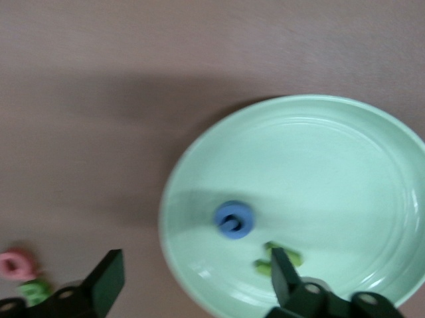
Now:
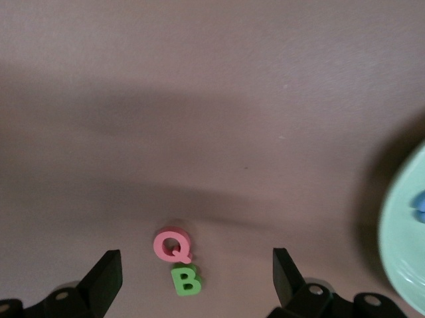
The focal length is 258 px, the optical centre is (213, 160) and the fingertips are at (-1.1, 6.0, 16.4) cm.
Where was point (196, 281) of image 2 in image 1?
[44, 295]
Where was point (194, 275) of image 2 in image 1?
[42, 290]
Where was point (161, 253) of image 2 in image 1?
[5, 272]
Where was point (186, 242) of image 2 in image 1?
[27, 261]
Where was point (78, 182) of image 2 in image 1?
out of view
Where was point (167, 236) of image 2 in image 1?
[6, 257]
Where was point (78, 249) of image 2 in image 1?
out of view
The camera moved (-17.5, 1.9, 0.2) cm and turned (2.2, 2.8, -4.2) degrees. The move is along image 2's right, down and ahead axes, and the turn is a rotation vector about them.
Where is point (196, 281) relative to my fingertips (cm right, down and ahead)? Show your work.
Match in image 1: (44, 295)
Lens distortion: small
Corrected for the turn = (44, 295) rotated by (-2.2, -2.8, 4.2) degrees = (11, 299)
Disparity in x = 11 - 196 = -185 px
Pixels from centre = 11 - 213 = -202 px
Depth = (focal length × move right - pixels from centre × move ahead) / disparity = (258 × (-17.5) - (-202) × 0.2) / (-185) = (-4515 - (-40.4)) / (-185) = -4474.6 / (-185) = 24.2 cm
Right of the camera ≈ -1.7 cm
Down from the camera ≈ 11.6 cm
From the fingertips = (right, down, depth) - fingertips = (-1.7, 11.6, 24.2) - (-1.1, 6.0, 16.4) = (-0.6, 5.6, 7.8) cm
Is that point where the fingertips would close? no
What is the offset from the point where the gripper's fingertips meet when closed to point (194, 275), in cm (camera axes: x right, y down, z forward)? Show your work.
Match in image 1: (42, 290)
Lens distortion: small
Corrected for the turn = (42, 290) rotated by (-2.2, -2.8, 4.2) degrees = (9, 293)
Disparity in x = 9 - 194 = -185 px
Pixels from centre = 9 - 213 = -204 px
Depth = (focal length × move right - pixels from centre × move ahead) / disparity = (258 × (-17.5) - (-204) × 0.2) / (-185) = (-4515 - (-40.8)) / (-185) = -4474.2 / (-185) = 24.2 cm
Right of the camera ≈ -1.9 cm
Down from the camera ≈ 11.0 cm
From the fingertips = (right, down, depth) - fingertips = (-1.9, 11.0, 24.2) - (-1.1, 6.0, 16.4) = (-0.8, 5.0, 7.8) cm
Is that point where the fingertips would close? no
